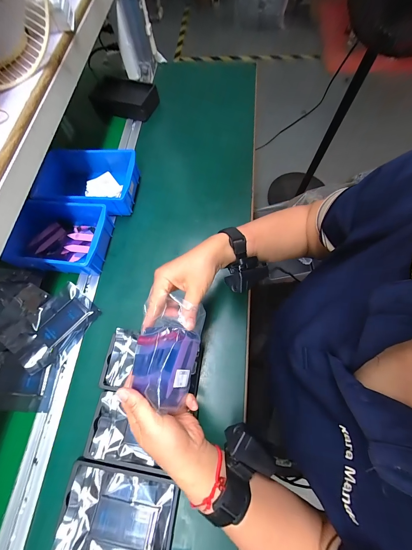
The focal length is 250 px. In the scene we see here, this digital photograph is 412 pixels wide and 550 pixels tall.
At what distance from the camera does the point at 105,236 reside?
489mm

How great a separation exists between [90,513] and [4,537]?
13.7 centimetres

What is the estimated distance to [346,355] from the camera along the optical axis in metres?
0.24

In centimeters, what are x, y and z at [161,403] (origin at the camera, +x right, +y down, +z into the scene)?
(-5.0, 14.6, 27.8)

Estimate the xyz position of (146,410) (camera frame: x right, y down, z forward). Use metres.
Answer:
(-0.067, 0.151, 0.273)

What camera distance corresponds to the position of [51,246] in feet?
1.67

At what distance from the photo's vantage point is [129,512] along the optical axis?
0.34 meters

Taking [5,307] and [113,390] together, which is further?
[5,307]

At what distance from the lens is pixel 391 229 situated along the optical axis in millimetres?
227

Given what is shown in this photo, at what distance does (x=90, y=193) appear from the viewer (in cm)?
54.7

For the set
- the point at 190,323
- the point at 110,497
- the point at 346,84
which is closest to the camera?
the point at 190,323

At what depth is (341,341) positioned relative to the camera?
251mm

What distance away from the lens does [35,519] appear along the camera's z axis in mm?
372

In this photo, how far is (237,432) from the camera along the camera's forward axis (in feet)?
0.96

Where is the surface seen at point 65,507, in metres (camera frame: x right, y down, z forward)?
(-0.198, 0.327, 0.346)

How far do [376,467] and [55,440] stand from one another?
45.9cm

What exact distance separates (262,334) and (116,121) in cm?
68.3

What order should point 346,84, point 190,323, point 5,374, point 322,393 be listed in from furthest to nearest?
point 346,84 > point 5,374 > point 190,323 > point 322,393

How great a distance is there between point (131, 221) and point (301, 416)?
0.46 m

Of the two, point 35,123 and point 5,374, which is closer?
point 35,123

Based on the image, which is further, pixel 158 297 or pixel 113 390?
pixel 113 390

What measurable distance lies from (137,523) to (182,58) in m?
2.67

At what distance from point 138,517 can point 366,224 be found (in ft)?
1.57
